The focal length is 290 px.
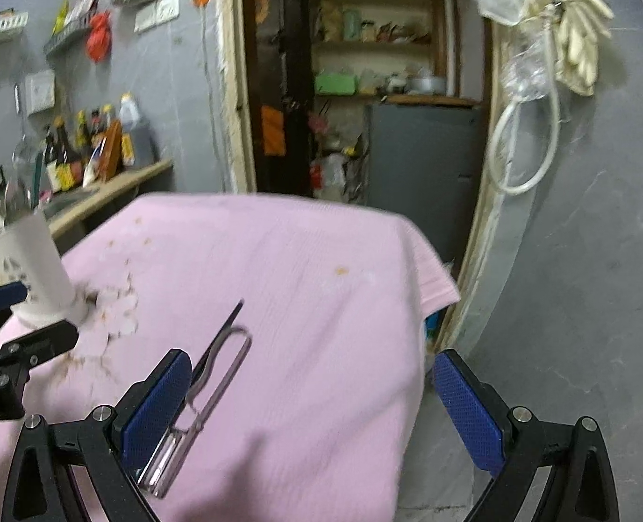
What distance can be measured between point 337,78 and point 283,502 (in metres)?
1.874

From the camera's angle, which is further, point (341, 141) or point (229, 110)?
point (341, 141)

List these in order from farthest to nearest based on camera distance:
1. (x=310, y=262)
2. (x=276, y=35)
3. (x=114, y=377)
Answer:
(x=276, y=35) → (x=310, y=262) → (x=114, y=377)

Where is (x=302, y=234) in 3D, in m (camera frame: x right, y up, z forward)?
(-0.023, 0.032, 0.344)

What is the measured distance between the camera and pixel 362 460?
13.4cm

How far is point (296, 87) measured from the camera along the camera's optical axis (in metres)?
1.330

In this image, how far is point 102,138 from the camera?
0.630 meters

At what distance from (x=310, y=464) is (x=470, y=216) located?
0.854 metres

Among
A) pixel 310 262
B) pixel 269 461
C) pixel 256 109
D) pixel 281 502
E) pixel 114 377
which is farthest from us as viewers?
pixel 256 109

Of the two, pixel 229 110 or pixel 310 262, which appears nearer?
pixel 310 262

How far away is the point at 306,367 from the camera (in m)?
0.192

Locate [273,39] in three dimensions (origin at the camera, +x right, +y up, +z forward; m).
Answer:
(-0.234, 1.150, 1.146)

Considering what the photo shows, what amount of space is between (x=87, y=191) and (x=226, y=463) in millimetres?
833

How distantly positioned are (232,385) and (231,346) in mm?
37

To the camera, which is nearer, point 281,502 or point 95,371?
point 281,502

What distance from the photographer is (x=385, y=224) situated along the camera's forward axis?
36.5 centimetres

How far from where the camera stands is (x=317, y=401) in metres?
0.169

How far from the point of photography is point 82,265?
0.950 ft

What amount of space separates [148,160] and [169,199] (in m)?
0.423

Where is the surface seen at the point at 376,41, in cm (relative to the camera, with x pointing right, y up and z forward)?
(36.9, 140.5, 141.7)

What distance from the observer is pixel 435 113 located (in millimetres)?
873

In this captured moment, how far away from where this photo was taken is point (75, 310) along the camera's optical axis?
0.211 m

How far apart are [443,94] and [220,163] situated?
3.335 feet
